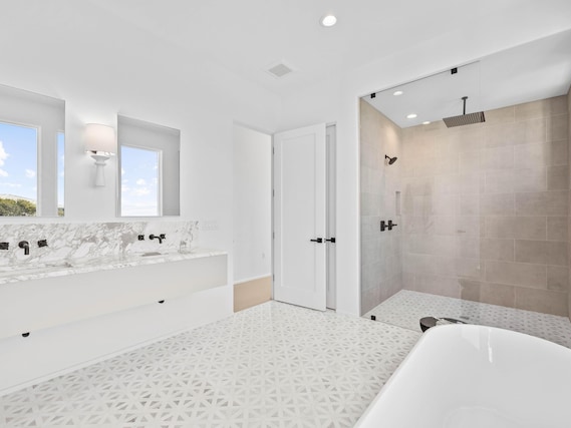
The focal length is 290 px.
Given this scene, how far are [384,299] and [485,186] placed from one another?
4.98ft

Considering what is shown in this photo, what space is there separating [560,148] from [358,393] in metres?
2.44

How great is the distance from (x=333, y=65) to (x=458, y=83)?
128 centimetres

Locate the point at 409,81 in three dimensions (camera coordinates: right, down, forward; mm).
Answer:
(1267, -1357, 3067)

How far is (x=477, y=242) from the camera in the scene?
109 inches

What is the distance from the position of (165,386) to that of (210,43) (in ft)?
9.96

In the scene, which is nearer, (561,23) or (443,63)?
(561,23)

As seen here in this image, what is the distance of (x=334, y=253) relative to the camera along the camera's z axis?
11.9ft

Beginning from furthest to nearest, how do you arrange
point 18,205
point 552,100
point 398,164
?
point 398,164 → point 552,100 → point 18,205

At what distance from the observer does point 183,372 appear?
7.06 feet

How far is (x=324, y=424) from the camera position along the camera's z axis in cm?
166

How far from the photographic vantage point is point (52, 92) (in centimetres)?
213

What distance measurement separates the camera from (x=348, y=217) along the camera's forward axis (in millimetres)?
3462

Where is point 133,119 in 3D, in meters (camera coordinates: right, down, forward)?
(-1.38, -0.86, 2.61)

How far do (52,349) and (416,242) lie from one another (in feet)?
10.8

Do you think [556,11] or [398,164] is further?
[398,164]

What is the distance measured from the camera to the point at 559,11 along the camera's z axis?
7.49ft

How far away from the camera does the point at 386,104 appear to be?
3.29 metres

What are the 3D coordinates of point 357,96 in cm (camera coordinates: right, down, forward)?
(82, -134, 340)

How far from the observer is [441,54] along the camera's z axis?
2849mm

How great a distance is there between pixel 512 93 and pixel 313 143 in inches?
75.1

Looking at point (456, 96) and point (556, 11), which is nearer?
point (556, 11)

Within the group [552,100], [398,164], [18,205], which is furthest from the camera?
[398,164]
